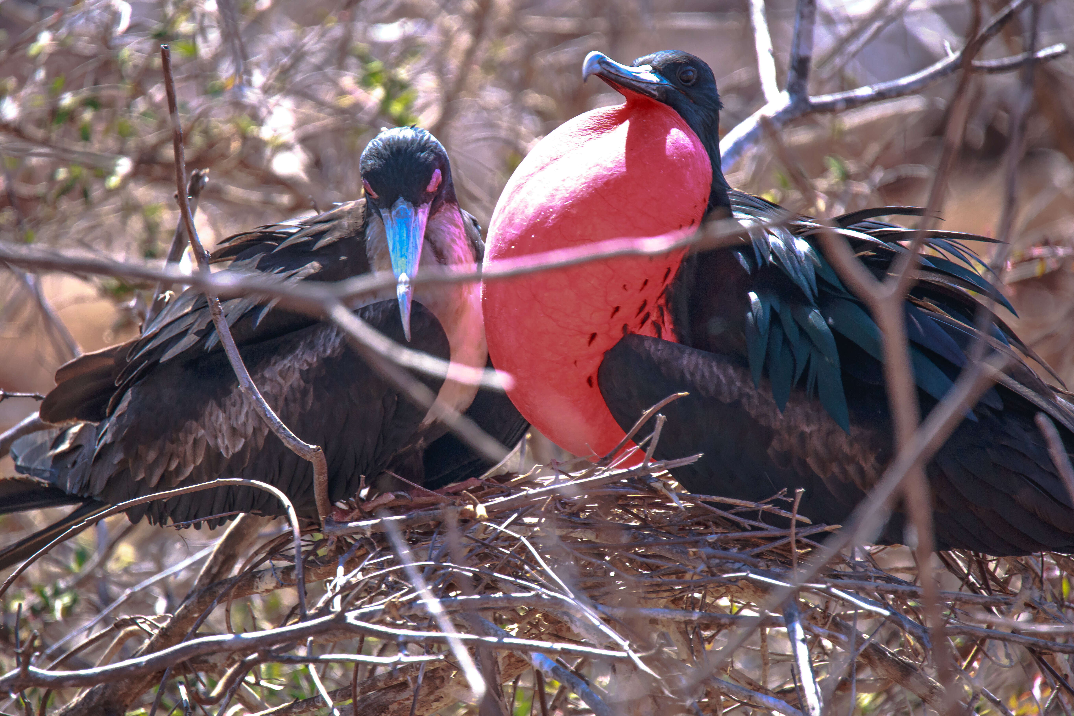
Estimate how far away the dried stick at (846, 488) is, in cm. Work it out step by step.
Endpoints: (678, 478), (1000, 478)
Physical span ~ 18.0 cm
Apparent span = 1000 - 678 = 322 px
Focal length ~ 12440 px
Depth = focal length * physical span / apparent span = 12440 * 18.0 / 322 = 695.4 cm
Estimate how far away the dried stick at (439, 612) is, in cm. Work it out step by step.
Endpoints: (387, 522), (482, 696)
Physical span ~ 11.1 cm
Apparent span = sqrt((482 - 387)**2 + (696 - 522)**2) = 198 px
Depth = focal length * physical span / apparent span = 12440 * 11.1 / 198 = 697.4 cm
